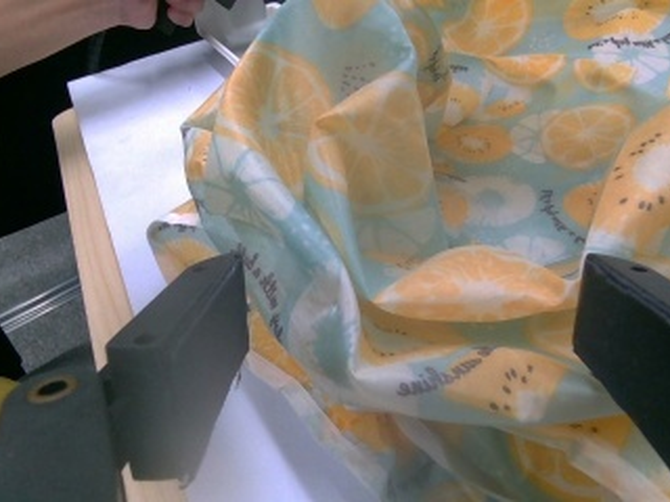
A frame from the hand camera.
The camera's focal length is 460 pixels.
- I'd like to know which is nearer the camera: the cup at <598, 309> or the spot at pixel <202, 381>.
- I don't see the cup anywhere in the frame.
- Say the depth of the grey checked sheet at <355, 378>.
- I can't find the grey checked sheet in this picture.
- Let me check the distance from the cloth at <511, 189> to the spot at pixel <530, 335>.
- It's about 13.9 cm.
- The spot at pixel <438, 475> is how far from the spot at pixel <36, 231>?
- About 185.3 cm, straight-line.
